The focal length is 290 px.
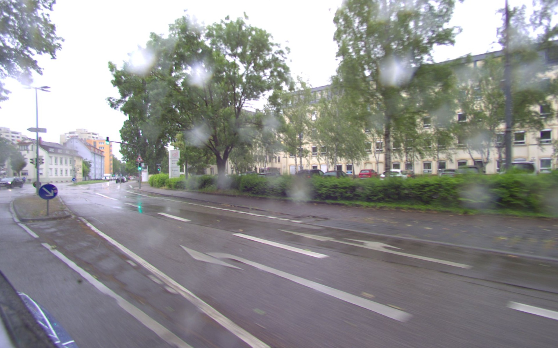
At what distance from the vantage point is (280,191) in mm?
17299

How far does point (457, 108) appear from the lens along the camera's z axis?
1255cm

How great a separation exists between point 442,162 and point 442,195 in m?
33.1

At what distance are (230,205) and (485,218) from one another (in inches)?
466

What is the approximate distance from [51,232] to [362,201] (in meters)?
12.0

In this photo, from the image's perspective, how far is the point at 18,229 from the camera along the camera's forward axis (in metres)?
8.80

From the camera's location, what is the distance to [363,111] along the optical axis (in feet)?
52.5

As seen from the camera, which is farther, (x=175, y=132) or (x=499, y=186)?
(x=175, y=132)

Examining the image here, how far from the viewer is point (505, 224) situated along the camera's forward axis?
28.9 ft

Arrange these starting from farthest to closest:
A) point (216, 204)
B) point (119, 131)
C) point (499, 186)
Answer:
point (119, 131)
point (216, 204)
point (499, 186)

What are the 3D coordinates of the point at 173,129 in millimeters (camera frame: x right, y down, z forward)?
(-6967, -2929, 20034)

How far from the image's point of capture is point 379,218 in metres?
10.8

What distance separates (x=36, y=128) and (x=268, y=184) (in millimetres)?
20197

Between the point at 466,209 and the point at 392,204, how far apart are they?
2.78 meters

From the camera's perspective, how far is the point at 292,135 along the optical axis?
30492mm

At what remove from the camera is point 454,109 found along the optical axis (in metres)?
12.7

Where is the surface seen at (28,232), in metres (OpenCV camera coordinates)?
(-6.92, 1.64, 8.15)

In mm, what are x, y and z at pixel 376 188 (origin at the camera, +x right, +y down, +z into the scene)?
(4638, 699, 13199)

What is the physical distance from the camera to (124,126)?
70018 millimetres

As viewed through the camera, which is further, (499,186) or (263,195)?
(263,195)

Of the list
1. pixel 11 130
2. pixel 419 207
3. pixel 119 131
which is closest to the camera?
pixel 419 207

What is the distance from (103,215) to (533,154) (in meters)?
52.7

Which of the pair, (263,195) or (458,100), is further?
(263,195)
